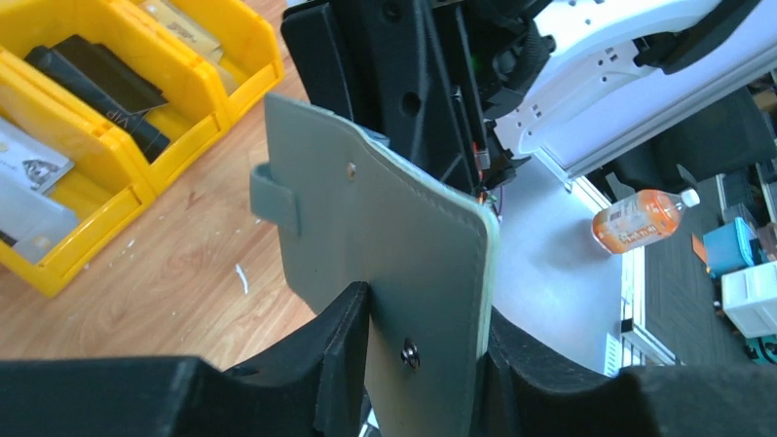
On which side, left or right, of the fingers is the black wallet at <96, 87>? Left.
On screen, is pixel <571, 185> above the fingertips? Yes.
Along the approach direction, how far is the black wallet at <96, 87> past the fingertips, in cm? Approximately 28.0 cm.
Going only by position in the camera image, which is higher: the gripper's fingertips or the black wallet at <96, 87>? The black wallet at <96, 87>.
